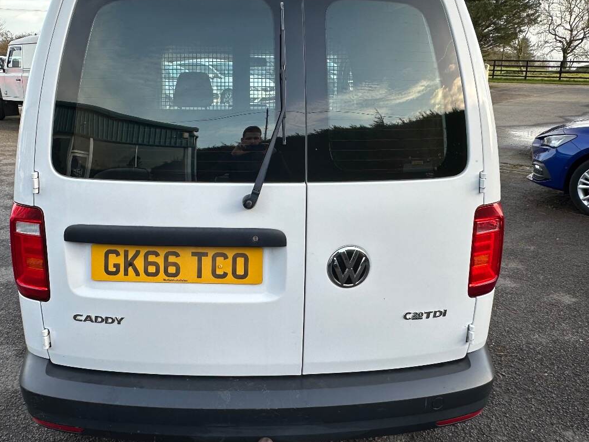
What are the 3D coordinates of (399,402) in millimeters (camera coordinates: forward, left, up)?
(1943, -366, -634)

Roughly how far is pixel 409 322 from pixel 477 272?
32 centimetres

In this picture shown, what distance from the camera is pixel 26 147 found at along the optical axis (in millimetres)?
1856

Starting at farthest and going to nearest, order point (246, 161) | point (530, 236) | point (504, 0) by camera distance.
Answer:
point (504, 0), point (530, 236), point (246, 161)

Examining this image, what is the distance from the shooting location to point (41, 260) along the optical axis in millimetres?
1903

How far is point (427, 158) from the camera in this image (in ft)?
6.37

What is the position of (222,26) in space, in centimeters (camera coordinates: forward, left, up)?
(186, 25, 67)

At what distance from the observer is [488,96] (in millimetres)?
2030

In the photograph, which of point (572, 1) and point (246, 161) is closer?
point (246, 161)

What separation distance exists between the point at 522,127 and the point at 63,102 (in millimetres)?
14383

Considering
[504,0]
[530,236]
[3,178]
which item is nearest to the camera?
[530,236]

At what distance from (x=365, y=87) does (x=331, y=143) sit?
236mm

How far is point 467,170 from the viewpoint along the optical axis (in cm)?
197

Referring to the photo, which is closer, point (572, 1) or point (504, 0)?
point (504, 0)

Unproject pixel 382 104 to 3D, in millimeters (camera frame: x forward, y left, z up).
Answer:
(1921, -308, 409)

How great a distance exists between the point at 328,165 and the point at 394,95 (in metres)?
0.35

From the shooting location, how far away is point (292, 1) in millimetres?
1838

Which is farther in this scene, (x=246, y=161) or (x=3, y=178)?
(x=3, y=178)

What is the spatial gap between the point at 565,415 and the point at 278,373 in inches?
65.1

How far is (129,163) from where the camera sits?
184cm

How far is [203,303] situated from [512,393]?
75.8 inches

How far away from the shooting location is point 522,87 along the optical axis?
3106 centimetres

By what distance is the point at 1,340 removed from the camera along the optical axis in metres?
3.34
